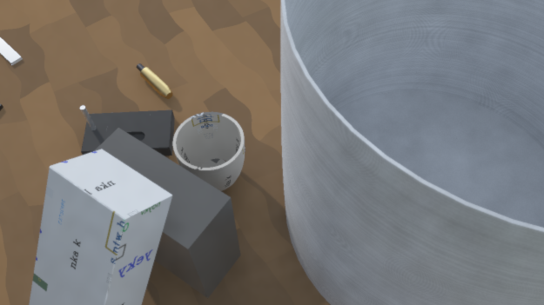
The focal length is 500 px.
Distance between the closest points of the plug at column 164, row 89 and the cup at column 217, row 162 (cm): 7
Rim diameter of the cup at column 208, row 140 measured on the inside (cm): 5
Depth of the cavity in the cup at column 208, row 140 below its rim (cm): 5
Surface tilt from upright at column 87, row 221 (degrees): 35
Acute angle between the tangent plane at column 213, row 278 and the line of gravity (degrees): 0
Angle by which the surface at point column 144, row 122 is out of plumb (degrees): 90
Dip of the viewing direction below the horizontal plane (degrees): 57
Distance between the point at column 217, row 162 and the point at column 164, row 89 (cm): 8
